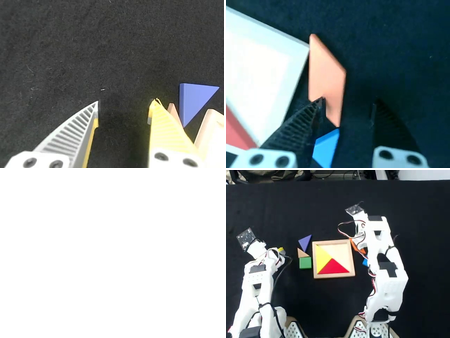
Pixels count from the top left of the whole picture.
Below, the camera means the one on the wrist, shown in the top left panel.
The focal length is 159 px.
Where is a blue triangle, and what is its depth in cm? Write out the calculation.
Location: (194, 97)
Opposite edges: (179, 88), (201, 108)
Size in pixels = √((201 - 179)² + (108 - 88)²) = 30 px
Physical size ≈ 3.2 cm
Depth = focal length × physical size / size in pixels = 159 × 3.2 / 30 = 17.0 cm
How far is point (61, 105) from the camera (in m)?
0.148
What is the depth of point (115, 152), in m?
0.155
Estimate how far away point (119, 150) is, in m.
0.156
